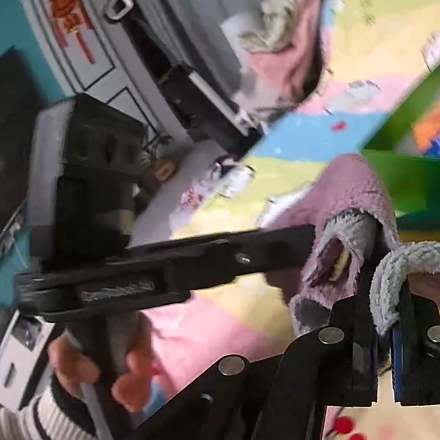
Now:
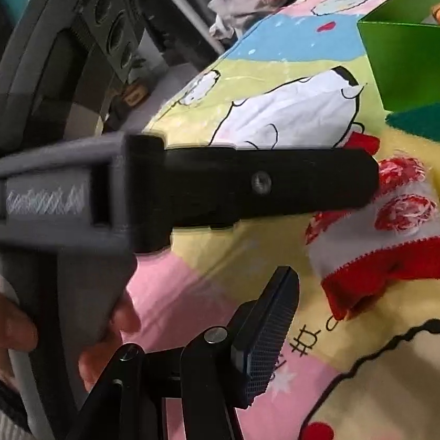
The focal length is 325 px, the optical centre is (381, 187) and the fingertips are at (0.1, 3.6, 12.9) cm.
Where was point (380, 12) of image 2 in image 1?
[377, 133]
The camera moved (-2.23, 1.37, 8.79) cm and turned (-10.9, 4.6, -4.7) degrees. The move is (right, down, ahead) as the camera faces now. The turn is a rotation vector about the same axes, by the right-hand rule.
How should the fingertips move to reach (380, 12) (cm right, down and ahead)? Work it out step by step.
Same point in image 1: (377, 133)
Lens distortion: too large to triangulate
Estimated depth ~ 18.9 cm
Right of the camera ~ 0.0 cm
Down from the camera ~ -11.3 cm
From the fingertips = (right, down, depth) - fingertips = (0.0, -11.3, 18.9) - (0.1, 3.6, 12.9) = (-0.1, -14.9, 6.0) cm
Between the fingers? no
